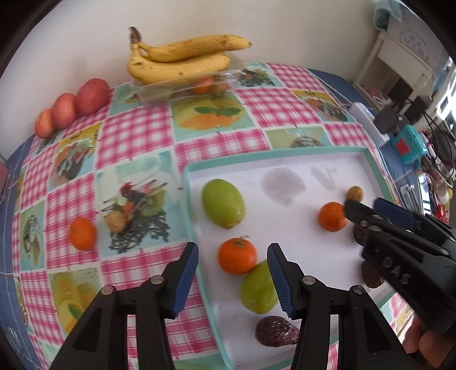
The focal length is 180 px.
Find the distance between the green fruit at [258, 296] and the white tray at [328, 256]. Use centimeters. Answer: 10.5
Figure out whether the white tray or the tangerine at [236, 253] is nearer the camera. Answer: tangerine
Edge to edge, how wide is the tangerine at [236, 253]? Use centimeters. Answer: 3.3
From this vantage point, how far off is the green fruit at [258, 296]? Use centimeters. Answer: 12.8
